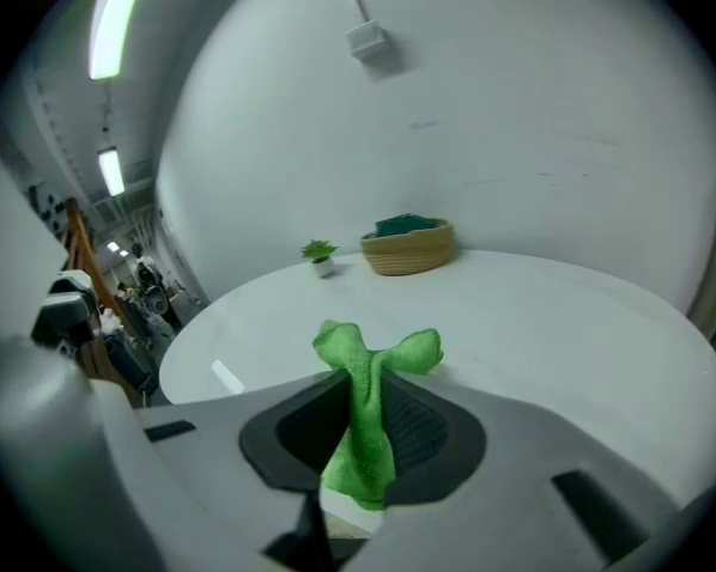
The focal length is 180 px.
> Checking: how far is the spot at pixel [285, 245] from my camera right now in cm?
77.5 cm
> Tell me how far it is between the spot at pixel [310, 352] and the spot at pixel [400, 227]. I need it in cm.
31.4 cm
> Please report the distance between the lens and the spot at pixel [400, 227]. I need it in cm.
39.0 cm
